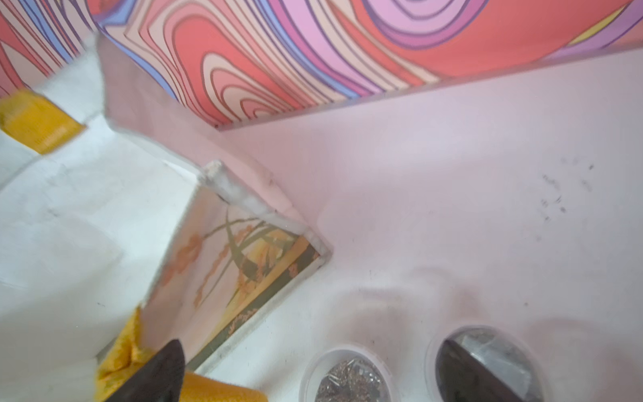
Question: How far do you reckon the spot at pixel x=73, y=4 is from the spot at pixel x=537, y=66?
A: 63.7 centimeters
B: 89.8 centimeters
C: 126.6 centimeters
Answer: A

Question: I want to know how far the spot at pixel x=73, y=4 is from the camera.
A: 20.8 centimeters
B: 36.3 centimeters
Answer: B

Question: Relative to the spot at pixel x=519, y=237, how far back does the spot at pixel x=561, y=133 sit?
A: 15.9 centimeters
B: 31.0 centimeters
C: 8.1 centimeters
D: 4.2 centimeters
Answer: D

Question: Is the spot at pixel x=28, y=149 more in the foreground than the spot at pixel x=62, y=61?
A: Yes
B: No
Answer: A

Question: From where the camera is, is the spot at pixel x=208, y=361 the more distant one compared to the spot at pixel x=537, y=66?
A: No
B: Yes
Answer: A

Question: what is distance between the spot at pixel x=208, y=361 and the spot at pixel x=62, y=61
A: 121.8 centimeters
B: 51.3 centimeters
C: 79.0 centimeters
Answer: B

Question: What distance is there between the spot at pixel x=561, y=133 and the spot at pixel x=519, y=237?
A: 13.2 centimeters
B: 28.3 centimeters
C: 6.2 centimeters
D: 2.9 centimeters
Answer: A

